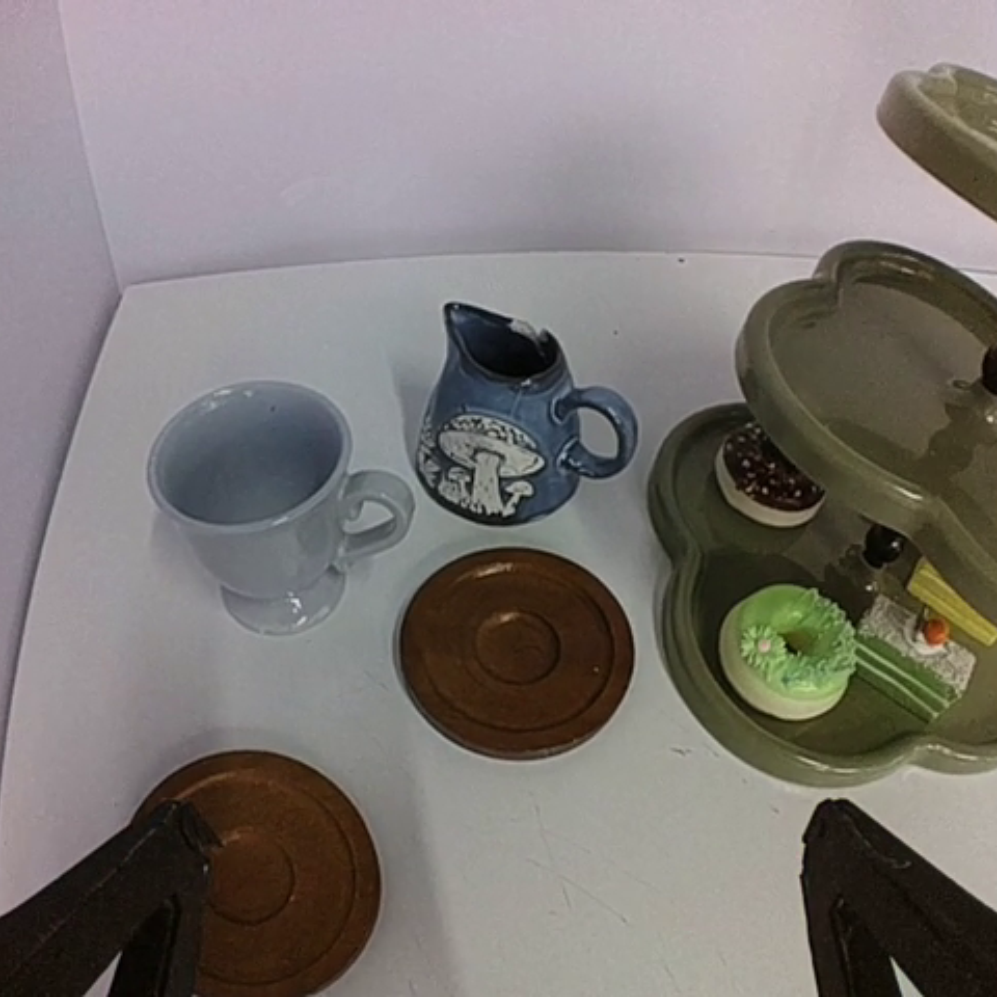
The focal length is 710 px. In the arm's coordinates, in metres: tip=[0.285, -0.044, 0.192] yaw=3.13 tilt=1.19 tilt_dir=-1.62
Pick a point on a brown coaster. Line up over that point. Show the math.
Brown coaster: pixel (518, 655)
Going straight down, the gripper lands at: (462, 961)
Gap right in the image ≈ 0.021 m
Gap up in the image ≈ 0.140 m
Image right, in the arm's axes = (cos(yaw), sin(yaw)) = (cos(3.13), sin(3.13)) = (-1.000, 0.012)
Image up, in the arm's axes = (-sin(yaw), cos(yaw)) = (-0.012, -1.000)
Move = gap right × image right + gap up × image up = 0.021 × (-1.000, 0.012) + 0.140 × (-0.012, -1.000) = (-0.023, -0.140) m
Goal = tip + move = (0.285, -0.044) + (-0.023, -0.140) = (0.262, -0.184) m
Length of the move = √((-0.023)² + (-0.140)²) = 0.142 m
Lined up to begin with (within 0.02 m)? 0.142 ≥ 0.02, so no
